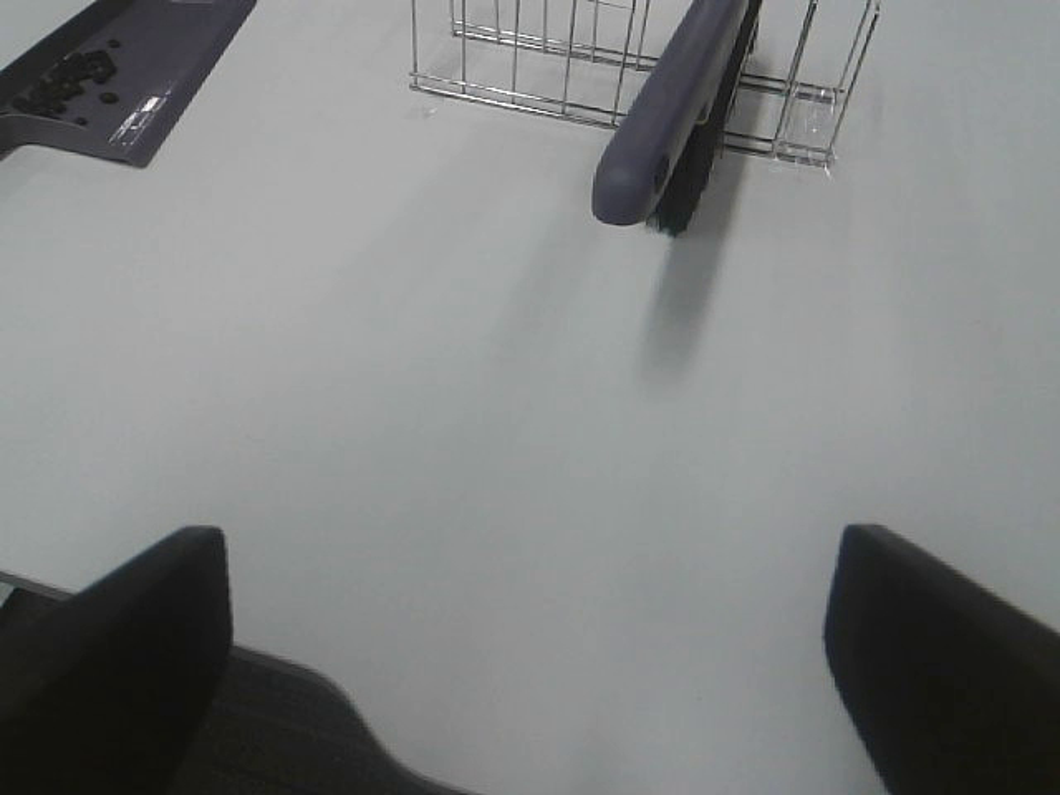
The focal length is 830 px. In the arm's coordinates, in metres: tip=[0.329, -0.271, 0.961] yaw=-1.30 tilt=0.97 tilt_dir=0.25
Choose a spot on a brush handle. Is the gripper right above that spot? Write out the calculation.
Brush handle: at (635, 169)
Spot straight below the gripper: below the picture
Offset right in the picture ≈ 0.053 m
Offset up in the picture ≈ 0.229 m
Picture right, in the arm's axes = (cos(yaw), sin(yaw)) = (cos(-1.30), sin(-1.30)) = (0.267, -0.964)
Picture up, in the arm's axes = (-sin(yaw), cos(yaw)) = (0.964, 0.267)
Move = offset right * picture right + offset up * picture up = 0.053 * (0.267, -0.964) + 0.229 * (0.964, 0.267) = (0.235, 0.010) m
Target = tip + move = (0.329, -0.271) + (0.235, 0.010) = (0.564, -0.261) m
Length of the move = sqrt(0.235^2 + 0.010^2) = 0.235 m
Lined up (within 0.02 m)? 0.235 >= 0.02, so no
